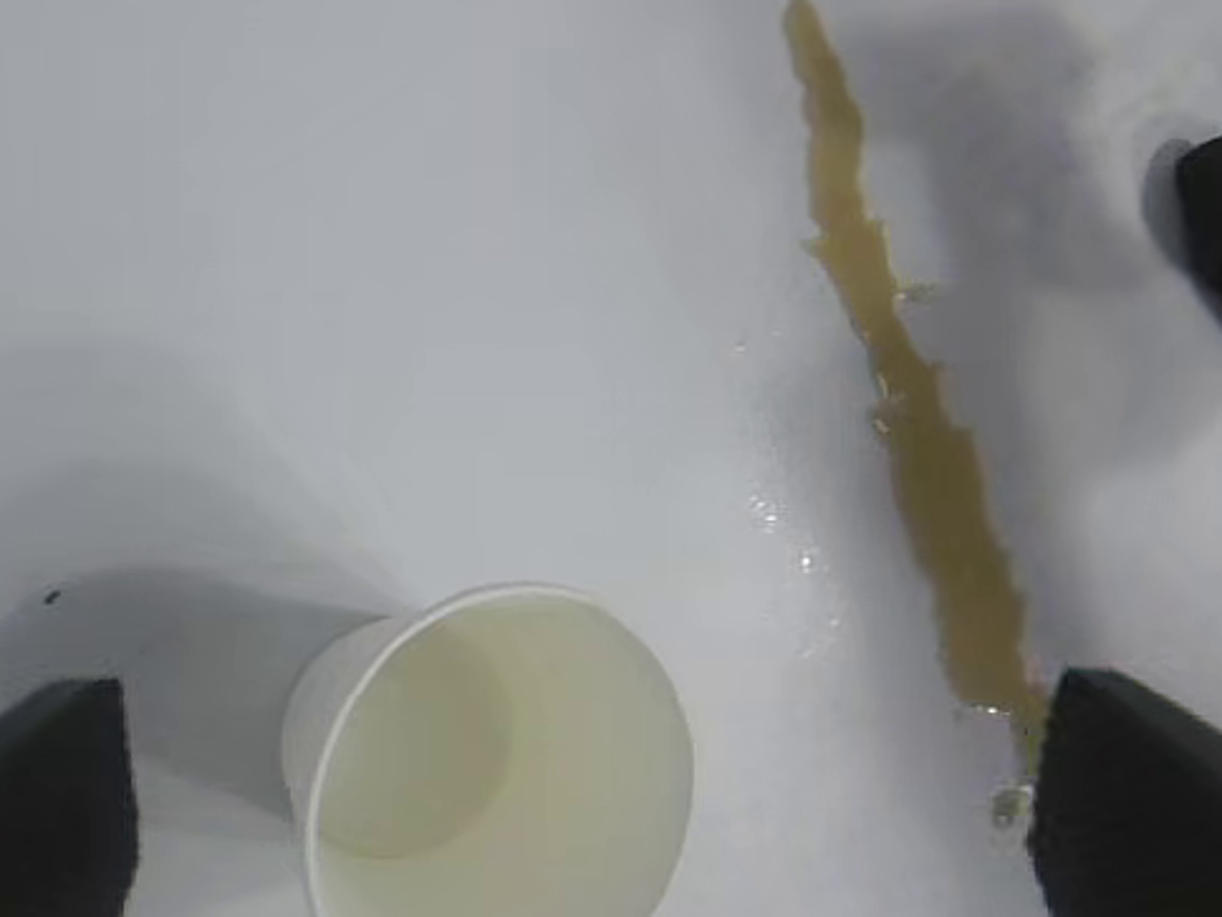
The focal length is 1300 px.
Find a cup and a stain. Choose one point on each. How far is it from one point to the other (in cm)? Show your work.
Cup: at (491, 756), depth ≈ 29.5 cm
Stain: at (978, 607), depth ≈ 35.7 cm
Offset across the image ≈ 13.1 cm
Depth offset = 35.7 - 29.5 = 6.2 cm
Straight-line distance = sqrt(offset across the image^2 + depth offset^2) = sqrt(13.1^2 + 6.2^2) = 14.5 cm
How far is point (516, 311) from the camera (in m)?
0.305
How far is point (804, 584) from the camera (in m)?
0.334
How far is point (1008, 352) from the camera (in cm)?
36.6
